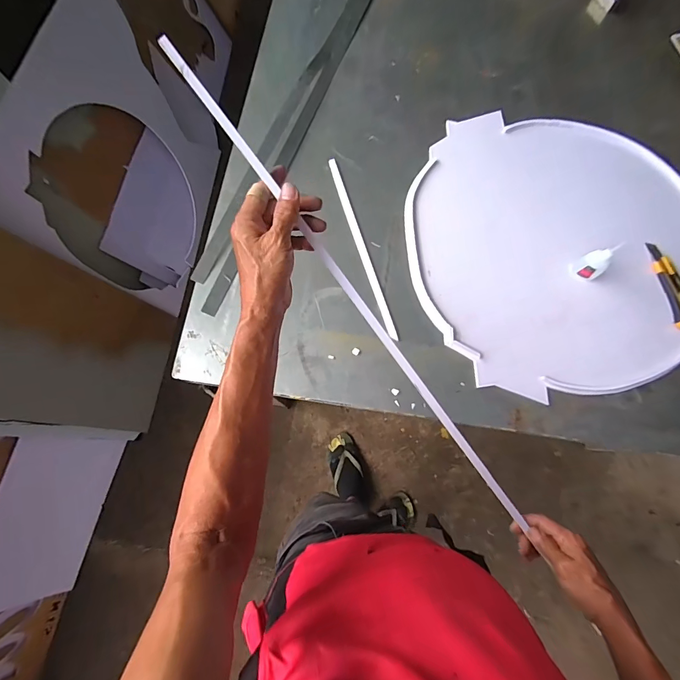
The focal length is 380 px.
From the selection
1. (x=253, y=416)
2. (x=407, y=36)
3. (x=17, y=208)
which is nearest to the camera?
(x=253, y=416)

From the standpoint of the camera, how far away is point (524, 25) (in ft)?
2.928

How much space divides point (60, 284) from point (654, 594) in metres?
2.046

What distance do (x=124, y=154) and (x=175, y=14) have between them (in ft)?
2.431

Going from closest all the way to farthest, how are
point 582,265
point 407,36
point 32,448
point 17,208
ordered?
1. point 582,265
2. point 407,36
3. point 17,208
4. point 32,448

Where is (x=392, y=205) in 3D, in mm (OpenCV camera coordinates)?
(102, -261, 731)

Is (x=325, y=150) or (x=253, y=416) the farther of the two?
(x=325, y=150)

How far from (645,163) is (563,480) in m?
1.004

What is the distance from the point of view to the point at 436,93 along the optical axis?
2.640 ft

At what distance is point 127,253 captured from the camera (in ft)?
4.262

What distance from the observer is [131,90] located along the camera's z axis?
50.31 inches

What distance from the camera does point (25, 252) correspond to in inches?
38.18

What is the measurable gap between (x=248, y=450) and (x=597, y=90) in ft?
3.522

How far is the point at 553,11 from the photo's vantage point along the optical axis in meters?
0.906

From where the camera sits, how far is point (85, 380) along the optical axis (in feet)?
3.850

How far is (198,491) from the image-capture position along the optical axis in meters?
0.337

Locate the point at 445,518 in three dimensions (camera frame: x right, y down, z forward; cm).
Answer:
(35.5, 60.1, 126.7)

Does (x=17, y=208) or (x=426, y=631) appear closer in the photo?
(x=426, y=631)

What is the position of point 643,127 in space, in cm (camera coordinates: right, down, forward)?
(66.5, -46.5, 82.2)

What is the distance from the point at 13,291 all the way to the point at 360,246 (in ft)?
3.004

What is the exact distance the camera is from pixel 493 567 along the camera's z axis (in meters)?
1.230

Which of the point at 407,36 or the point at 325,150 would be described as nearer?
the point at 325,150

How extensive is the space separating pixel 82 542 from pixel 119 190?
3.842 feet
